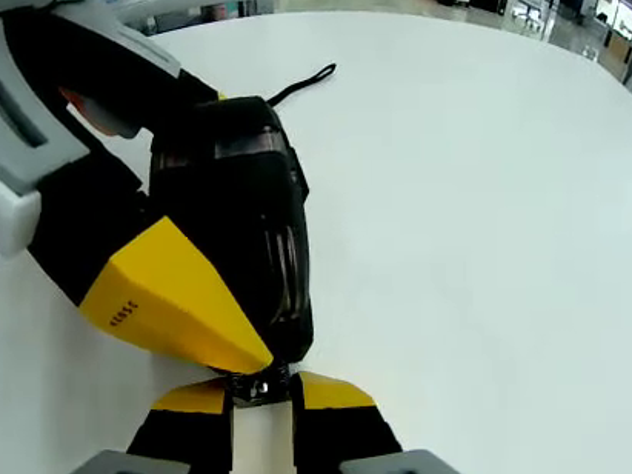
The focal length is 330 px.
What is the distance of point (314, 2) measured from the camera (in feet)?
8.249

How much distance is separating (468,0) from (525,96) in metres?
4.165

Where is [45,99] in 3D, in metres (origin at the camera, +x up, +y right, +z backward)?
(0.035, -0.066, -0.055)

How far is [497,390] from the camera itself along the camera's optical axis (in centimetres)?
12.5

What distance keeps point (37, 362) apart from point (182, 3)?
36.64 inches

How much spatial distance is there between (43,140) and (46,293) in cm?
13.3

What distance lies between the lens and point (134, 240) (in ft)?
0.202

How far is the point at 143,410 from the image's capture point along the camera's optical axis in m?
0.111

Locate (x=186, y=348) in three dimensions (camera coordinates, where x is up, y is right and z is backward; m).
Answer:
(-0.028, -0.031, -0.073)

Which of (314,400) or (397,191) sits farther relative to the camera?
(397,191)

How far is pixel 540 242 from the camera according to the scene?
17.6 centimetres

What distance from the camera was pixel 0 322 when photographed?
11.8 cm

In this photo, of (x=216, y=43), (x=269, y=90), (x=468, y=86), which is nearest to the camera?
(x=269, y=90)

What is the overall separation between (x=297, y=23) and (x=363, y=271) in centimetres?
35.9

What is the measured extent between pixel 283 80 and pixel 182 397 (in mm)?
258

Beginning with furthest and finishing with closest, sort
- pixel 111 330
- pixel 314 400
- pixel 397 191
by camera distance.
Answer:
pixel 397 191
pixel 314 400
pixel 111 330

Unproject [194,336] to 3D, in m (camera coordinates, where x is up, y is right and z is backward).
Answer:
(-0.024, -0.028, -0.071)

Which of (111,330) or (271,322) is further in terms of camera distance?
(271,322)

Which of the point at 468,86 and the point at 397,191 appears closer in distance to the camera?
the point at 397,191

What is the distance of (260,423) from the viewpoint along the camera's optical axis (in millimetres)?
114

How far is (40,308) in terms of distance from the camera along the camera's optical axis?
12.8cm

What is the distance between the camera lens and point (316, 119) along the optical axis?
228mm

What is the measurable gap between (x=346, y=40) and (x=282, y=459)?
388 mm
